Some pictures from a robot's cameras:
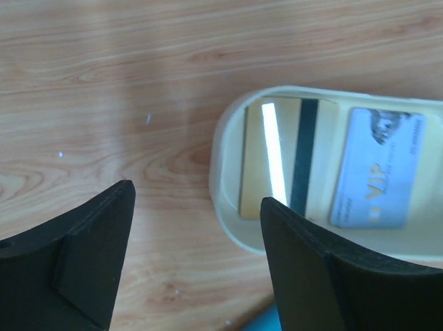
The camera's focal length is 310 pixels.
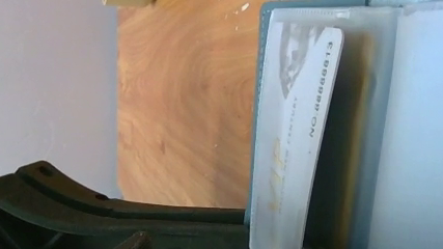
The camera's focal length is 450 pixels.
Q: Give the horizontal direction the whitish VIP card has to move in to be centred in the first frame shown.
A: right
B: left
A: B
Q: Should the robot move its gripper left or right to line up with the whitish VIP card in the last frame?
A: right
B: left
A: A
